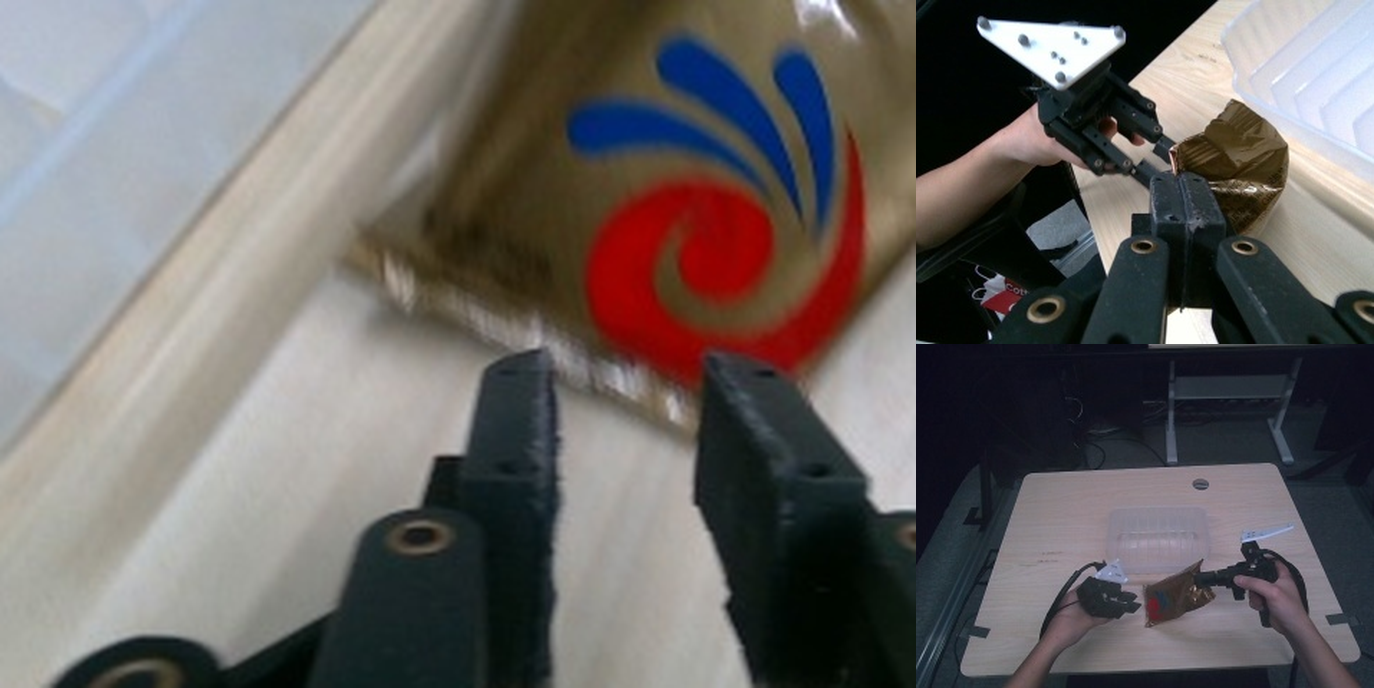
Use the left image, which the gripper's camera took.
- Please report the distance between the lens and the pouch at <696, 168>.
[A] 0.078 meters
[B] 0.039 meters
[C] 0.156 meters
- C
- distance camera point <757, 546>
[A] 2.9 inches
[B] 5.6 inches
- A
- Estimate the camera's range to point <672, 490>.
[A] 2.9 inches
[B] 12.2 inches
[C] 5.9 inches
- C
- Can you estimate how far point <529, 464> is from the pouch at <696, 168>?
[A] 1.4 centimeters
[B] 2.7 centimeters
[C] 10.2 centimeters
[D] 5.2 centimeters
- C
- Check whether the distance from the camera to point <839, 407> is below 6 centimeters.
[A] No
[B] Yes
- A
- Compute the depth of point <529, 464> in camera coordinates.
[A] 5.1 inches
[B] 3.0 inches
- B
